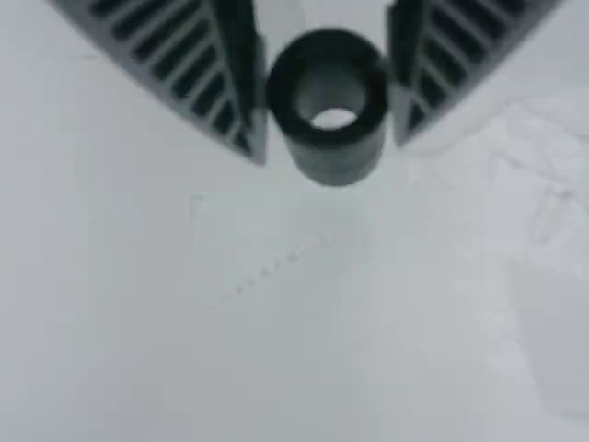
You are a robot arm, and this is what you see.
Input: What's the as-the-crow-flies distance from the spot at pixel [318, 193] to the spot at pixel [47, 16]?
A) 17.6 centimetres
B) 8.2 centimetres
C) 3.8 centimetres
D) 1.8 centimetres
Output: A) 17.6 centimetres
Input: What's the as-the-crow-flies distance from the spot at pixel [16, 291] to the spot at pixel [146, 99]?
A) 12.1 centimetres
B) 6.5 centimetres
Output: A) 12.1 centimetres
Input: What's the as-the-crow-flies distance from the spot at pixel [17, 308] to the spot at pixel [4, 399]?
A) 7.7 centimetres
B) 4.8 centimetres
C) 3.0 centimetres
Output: B) 4.8 centimetres
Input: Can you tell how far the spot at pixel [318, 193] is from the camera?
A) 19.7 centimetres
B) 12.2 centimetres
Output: A) 19.7 centimetres
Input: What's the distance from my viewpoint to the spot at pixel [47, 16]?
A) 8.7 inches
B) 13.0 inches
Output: A) 8.7 inches
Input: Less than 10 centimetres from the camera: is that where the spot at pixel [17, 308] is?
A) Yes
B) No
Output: B) No
